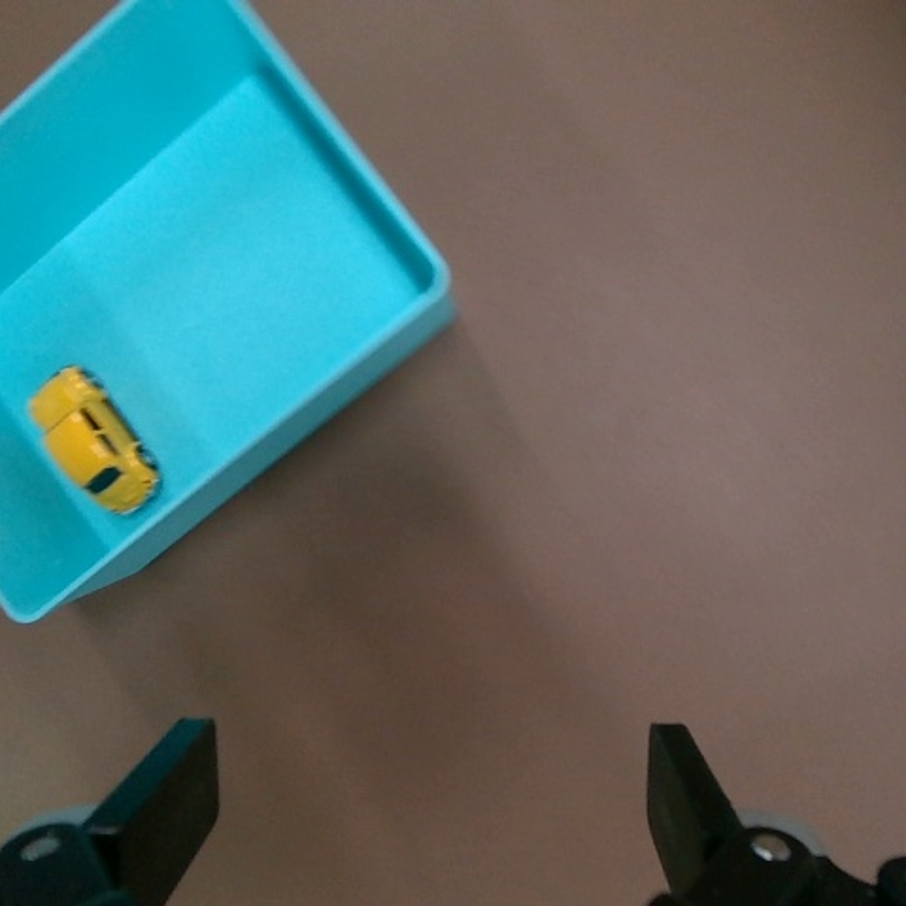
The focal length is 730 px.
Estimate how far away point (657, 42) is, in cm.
46.9
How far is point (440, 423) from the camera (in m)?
0.49
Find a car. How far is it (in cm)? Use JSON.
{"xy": [95, 440], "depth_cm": 48.0}
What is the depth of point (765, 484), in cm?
46.9
